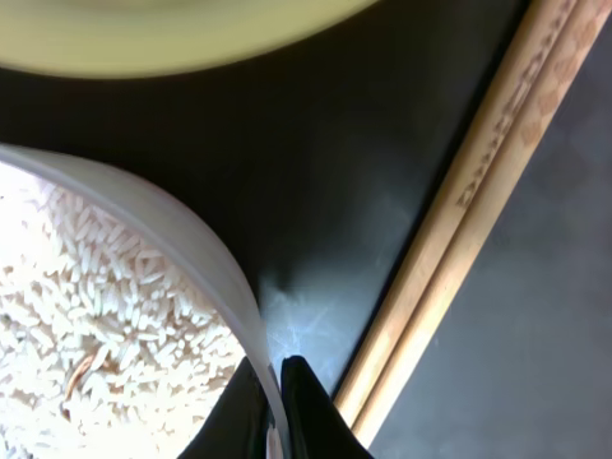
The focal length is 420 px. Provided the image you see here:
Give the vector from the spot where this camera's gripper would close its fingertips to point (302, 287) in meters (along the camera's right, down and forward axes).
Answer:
(0.008, -0.018, 0.019)

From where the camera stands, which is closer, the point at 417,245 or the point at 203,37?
the point at 203,37

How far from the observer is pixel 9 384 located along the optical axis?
10.8 centimetres

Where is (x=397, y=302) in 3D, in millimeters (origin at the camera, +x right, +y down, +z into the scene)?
(24, 20, 113)

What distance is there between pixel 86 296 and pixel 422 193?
0.090 meters

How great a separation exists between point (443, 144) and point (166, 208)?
0.221 feet

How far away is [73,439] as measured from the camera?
114mm

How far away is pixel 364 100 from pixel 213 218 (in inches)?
1.84

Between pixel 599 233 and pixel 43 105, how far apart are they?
5.63 inches

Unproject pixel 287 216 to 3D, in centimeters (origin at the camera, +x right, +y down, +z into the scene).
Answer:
(-0.5, -0.3, 10.6)

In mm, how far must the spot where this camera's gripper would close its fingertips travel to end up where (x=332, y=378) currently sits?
36

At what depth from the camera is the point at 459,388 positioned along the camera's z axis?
0.427 ft

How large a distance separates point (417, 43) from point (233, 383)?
0.082 m

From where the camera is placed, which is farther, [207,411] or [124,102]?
[207,411]

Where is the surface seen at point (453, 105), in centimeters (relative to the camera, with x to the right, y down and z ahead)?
(3.4, -2.9, 9.9)

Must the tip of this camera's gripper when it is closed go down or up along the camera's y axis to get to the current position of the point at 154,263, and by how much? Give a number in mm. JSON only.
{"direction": "up", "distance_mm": 25}

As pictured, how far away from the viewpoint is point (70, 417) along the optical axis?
0.111 meters

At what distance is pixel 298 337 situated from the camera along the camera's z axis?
0.119 metres

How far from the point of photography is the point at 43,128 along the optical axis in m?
0.094

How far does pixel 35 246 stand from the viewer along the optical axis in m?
0.098

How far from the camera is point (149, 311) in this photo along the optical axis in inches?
4.09

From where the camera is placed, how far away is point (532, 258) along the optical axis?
0.379 feet

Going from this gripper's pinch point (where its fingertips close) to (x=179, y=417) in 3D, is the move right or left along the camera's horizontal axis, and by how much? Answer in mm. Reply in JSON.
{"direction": "left", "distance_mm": 27}

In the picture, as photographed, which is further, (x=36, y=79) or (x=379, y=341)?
(x=379, y=341)

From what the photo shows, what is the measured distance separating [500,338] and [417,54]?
83 millimetres
